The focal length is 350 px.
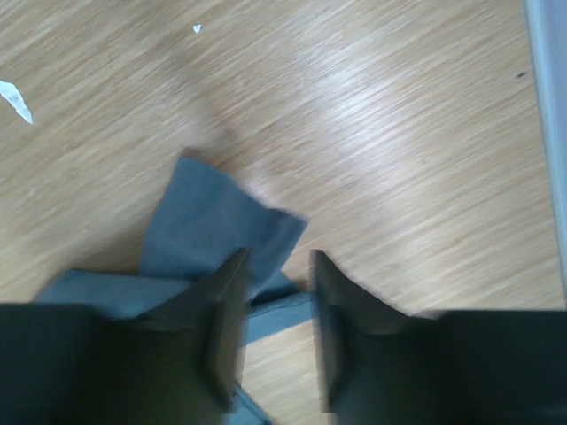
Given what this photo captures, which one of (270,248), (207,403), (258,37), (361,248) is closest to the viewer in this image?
(207,403)

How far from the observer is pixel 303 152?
0.799 feet

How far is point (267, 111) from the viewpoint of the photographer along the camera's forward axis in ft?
0.74

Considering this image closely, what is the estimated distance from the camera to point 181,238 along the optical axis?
9.84 inches

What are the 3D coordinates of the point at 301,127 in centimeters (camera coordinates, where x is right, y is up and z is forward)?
(1.1, 5.7, 23.5)

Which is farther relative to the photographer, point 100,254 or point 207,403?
point 100,254

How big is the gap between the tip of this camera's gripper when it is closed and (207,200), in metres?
0.11

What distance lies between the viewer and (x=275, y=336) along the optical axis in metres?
0.33

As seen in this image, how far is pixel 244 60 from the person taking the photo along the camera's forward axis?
0.691ft

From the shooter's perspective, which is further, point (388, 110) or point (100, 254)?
point (100, 254)

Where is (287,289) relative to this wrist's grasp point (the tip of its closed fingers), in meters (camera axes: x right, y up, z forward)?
(0.005, -0.048, 0.149)

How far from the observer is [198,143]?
0.760 ft

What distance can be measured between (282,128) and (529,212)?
22.6 centimetres

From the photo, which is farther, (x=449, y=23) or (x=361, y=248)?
(x=361, y=248)

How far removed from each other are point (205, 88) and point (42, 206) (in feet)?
0.46

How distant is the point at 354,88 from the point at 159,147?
0.440 feet

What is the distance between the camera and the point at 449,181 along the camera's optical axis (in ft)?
0.88

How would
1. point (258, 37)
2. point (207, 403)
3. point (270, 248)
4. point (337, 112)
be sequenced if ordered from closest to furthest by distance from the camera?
point (207, 403) < point (258, 37) < point (337, 112) < point (270, 248)

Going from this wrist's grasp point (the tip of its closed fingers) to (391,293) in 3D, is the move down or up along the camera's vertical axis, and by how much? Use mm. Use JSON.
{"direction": "down", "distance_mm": 57}

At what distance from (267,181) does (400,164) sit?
9.9 centimetres

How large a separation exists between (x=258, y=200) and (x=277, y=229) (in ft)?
0.09

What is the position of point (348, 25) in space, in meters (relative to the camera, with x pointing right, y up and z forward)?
(0.039, 0.113, 0.208)

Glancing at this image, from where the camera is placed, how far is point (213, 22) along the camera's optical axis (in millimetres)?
199

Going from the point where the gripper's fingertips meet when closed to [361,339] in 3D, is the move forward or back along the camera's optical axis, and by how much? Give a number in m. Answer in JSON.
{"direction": "back", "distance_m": 0.105}

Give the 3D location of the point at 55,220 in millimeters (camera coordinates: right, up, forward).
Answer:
(-164, -6, 245)

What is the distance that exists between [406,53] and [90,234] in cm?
25.2

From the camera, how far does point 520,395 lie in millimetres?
29
